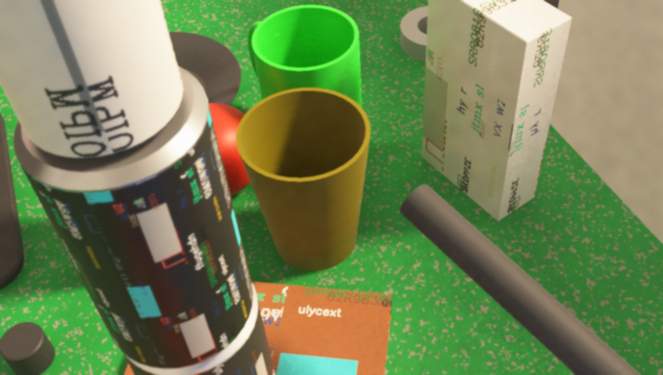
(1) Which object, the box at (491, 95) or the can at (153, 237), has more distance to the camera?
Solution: the box
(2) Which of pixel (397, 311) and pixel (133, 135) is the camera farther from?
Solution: pixel (397, 311)
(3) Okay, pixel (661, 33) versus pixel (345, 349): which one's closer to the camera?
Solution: pixel (345, 349)
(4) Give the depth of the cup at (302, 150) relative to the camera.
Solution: approx. 56.2cm
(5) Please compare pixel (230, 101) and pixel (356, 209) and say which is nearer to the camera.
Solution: pixel (356, 209)
